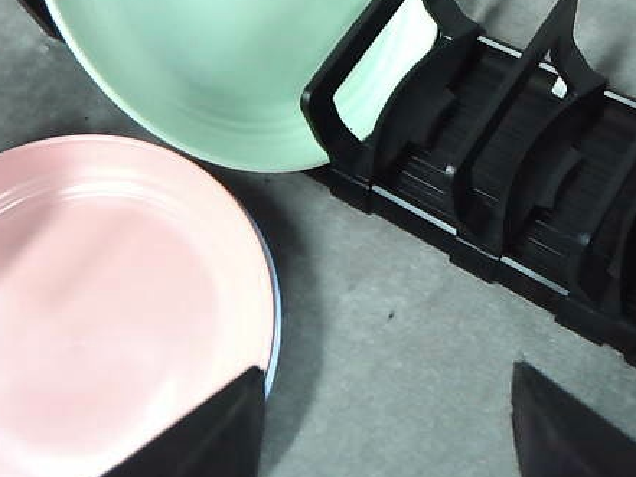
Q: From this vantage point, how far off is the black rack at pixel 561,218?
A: About 30.2 cm.
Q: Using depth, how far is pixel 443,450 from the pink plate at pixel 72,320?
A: About 19.0 cm.
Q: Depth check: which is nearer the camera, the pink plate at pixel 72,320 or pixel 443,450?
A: Pixel 443,450.
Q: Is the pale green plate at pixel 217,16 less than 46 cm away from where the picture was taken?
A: Yes.
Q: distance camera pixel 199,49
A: About 30.0 cm.
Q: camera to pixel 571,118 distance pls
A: About 30.3 cm.
